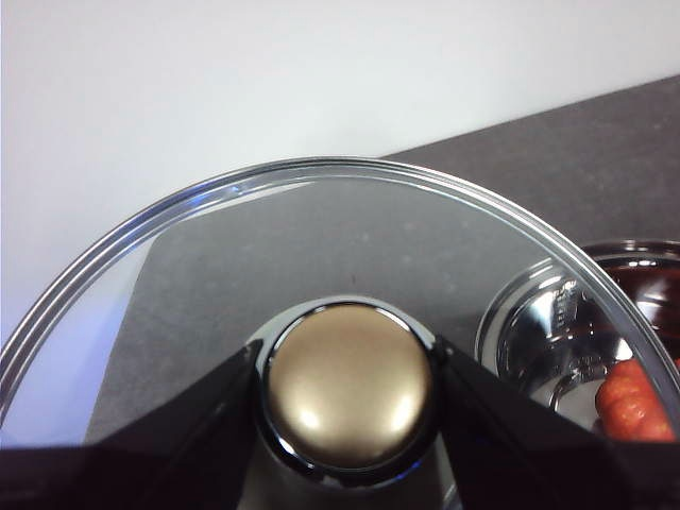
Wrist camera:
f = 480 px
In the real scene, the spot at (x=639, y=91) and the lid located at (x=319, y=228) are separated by 59.3 centimetres, point to point.
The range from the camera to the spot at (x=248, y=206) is 87.0 centimetres.
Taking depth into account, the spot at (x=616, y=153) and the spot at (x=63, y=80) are 82.2 centimetres apart.
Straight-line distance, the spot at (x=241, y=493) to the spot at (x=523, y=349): 32.5 centimetres.
